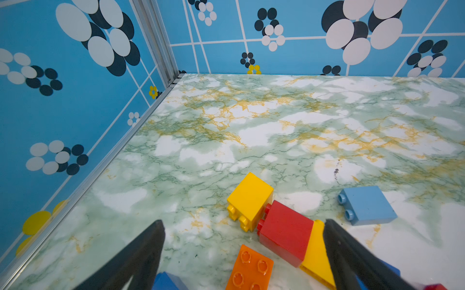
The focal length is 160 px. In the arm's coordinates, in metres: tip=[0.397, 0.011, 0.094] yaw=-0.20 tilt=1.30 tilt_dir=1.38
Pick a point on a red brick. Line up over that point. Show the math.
Red brick: at (286, 231)
Spot straight below the gripper: (244, 260)
Gap right in the picture ≈ 0.038 m
Gap up in the picture ≈ 0.016 m
Picture right, in the arm's axes = (cos(yaw), sin(yaw)) = (cos(-0.20), sin(-0.20)) = (0.980, -0.199)
Picture up, in the arm's axes = (-sin(yaw), cos(yaw)) = (0.199, 0.980)
Move = gap right · picture right + gap up · picture up = 0.038 · (0.980, -0.199) + 0.016 · (0.199, 0.980) = (0.040, 0.008) m
Target = tip + move = (0.397, 0.011) + (0.040, 0.008) = (0.437, 0.019) m
Length of the move = √(0.040² + 0.008²) = 0.041 m
Already lined up (within 0.02 m)? 0.041 ≥ 0.02, so no
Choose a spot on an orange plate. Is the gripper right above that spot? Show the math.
Orange plate: at (251, 268)
Spot straight below the gripper: (244, 260)
Gap right in the picture ≈ 0.006 m
Gap up in the picture ≈ -0.005 m
Picture right, in the arm's axes = (cos(yaw), sin(yaw)) = (cos(-0.20), sin(-0.20)) = (0.980, -0.199)
Picture up, in the arm's axes = (-sin(yaw), cos(yaw)) = (0.199, 0.980)
Move = gap right · picture right + gap up · picture up = 0.006 · (0.980, -0.199) + (-0.005) · (0.199, 0.980) = (0.005, -0.006) m
Target = tip + move = (0.397, 0.011) + (0.005, -0.006) = (0.402, 0.005) m
Length of the move = √(0.005² + (-0.006)²) = 0.008 m
Lined up (within 0.02 m)? 0.008 < 0.02, so yes
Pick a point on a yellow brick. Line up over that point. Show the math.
Yellow brick: at (250, 198)
Spot straight below the gripper: (244, 260)
Gap right in the picture ≈ 0.008 m
Gap up in the picture ≈ 0.045 m
Picture right, in the arm's axes = (cos(yaw), sin(yaw)) = (cos(-0.20), sin(-0.20)) = (0.980, -0.199)
Picture up, in the arm's axes = (-sin(yaw), cos(yaw)) = (0.199, 0.980)
Move = gap right · picture right + gap up · picture up = 0.008 · (0.980, -0.199) + 0.045 · (0.199, 0.980) = (0.017, 0.043) m
Target = tip + move = (0.397, 0.011) + (0.017, 0.043) = (0.414, 0.054) m
Length of the move = √(0.017² + 0.043²) = 0.046 m
Already lined up (within 0.02 m)? 0.046 ≥ 0.02, so no
